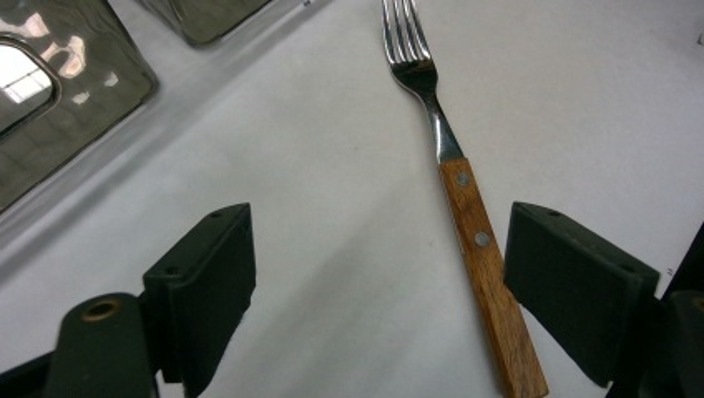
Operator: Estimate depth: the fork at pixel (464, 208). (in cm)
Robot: 15.2 cm
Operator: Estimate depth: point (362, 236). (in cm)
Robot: 15.8 cm
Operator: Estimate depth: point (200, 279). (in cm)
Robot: 6.7 cm
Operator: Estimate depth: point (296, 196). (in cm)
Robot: 16.3 cm
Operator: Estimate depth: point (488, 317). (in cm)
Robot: 13.9 cm
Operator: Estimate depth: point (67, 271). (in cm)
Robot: 14.7 cm
